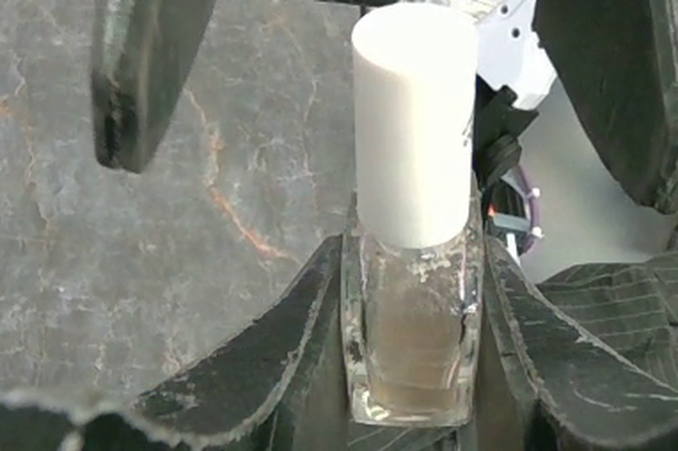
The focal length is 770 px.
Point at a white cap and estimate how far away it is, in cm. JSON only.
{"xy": [414, 41], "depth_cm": 9.1}
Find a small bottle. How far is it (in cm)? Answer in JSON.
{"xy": [414, 237], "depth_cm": 10.7}
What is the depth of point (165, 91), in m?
0.099
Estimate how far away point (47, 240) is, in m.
0.487
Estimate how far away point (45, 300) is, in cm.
46.2
